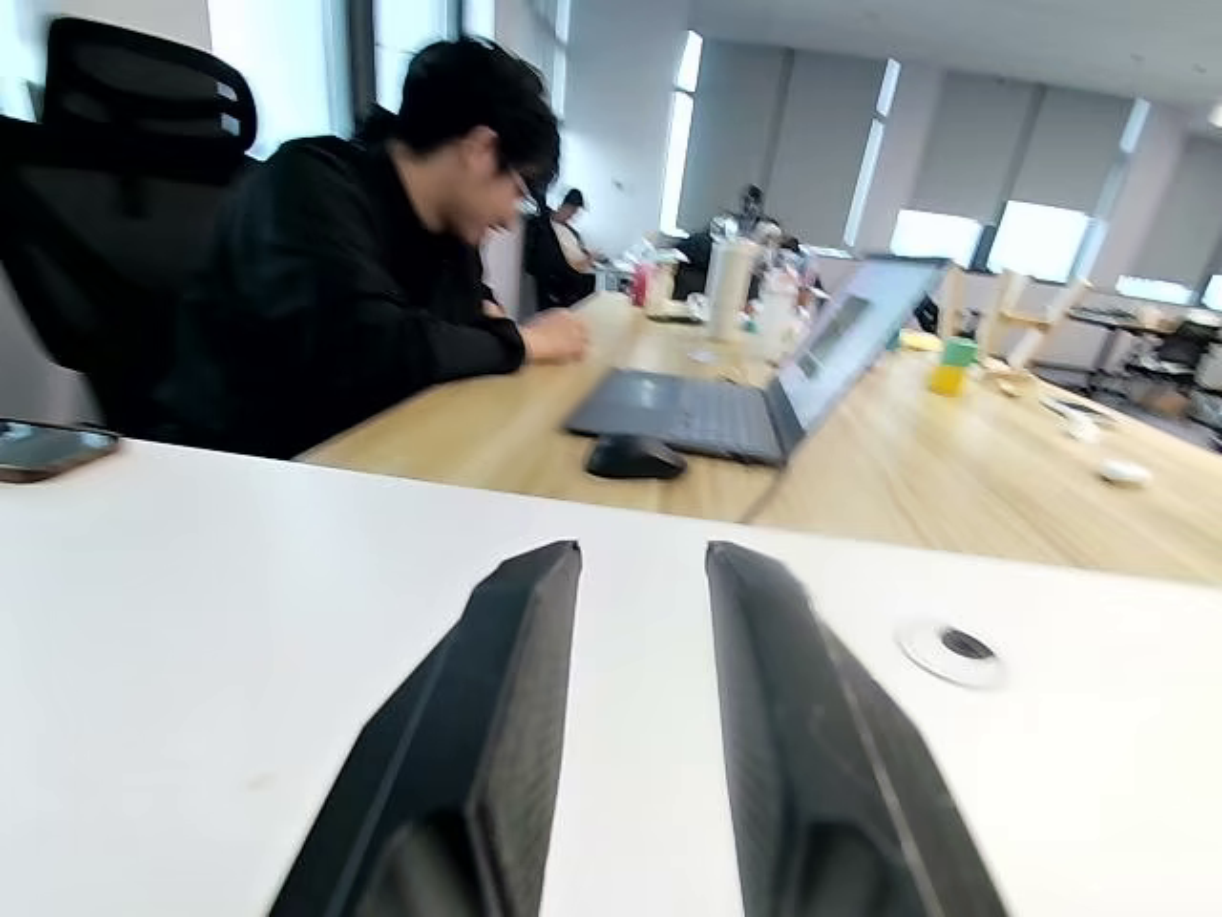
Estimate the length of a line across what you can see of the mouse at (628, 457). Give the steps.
Real span ≈ 8.8 cm
Endpoints: (589, 457), (682, 457)
Span in the image = 682 - 589 = 93 px
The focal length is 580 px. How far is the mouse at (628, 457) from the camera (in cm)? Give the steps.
Depth = focal length * real span / span in the image = 580 * 8.8 / 93 = 54.9 cm
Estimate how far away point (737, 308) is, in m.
1.19
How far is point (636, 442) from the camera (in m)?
0.54
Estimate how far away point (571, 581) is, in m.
0.09
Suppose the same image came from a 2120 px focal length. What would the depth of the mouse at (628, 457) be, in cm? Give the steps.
Depth = focal length * real span / span in the image = 2120 * 8.8 / 93 = 200.6 cm
